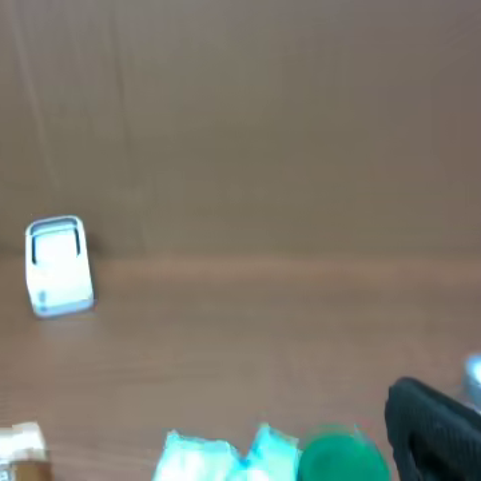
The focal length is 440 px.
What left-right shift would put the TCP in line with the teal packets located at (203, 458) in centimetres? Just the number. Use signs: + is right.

2.1

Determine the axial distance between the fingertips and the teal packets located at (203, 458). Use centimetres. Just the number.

20.2

